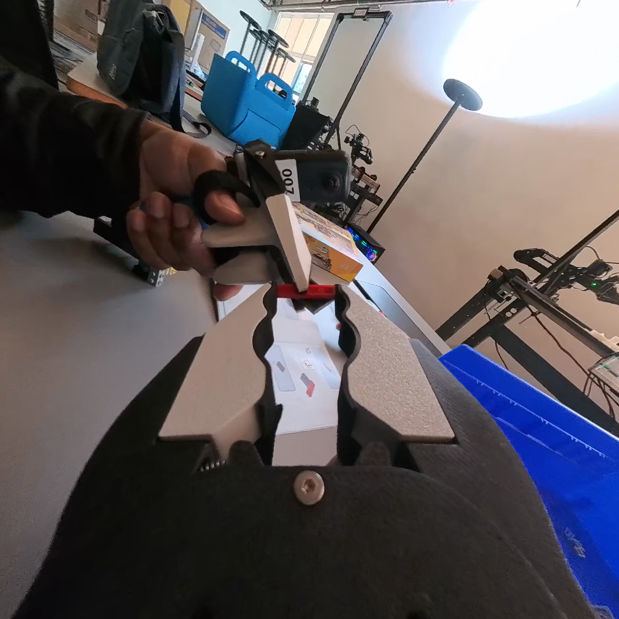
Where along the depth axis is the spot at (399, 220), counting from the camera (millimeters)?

It's about 3083 millimeters away.

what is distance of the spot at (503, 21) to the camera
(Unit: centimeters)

It's roughly 237.4 centimeters from the lens.

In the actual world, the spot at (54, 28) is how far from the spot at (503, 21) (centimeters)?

Roughly 646.8 centimeters in a straight line.

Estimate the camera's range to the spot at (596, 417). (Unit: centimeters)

Close to 147.4 centimeters.

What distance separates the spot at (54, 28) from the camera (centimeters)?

It's 420.9 centimeters away.

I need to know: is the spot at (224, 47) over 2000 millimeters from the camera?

Yes.

